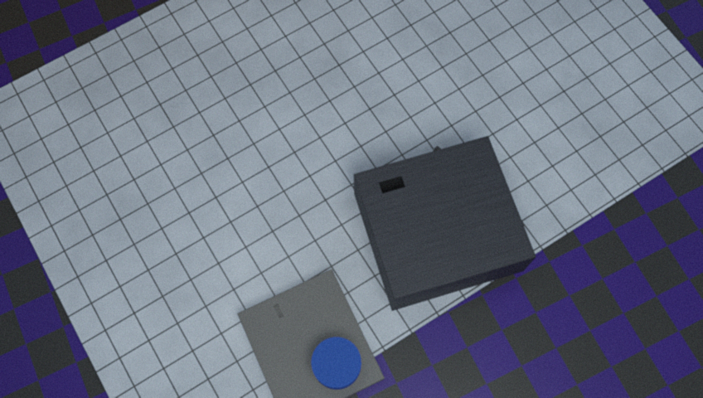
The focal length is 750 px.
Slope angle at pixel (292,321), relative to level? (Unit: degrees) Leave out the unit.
0

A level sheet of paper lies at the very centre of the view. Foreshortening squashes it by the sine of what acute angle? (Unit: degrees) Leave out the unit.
71

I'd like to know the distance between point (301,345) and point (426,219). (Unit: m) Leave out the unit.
0.14

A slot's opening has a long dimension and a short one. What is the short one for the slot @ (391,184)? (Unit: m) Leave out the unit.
0.01

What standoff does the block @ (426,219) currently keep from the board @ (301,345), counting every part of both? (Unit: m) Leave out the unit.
0.03

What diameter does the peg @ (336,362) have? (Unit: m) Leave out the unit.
0.04

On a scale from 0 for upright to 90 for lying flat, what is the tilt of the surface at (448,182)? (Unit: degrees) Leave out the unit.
90

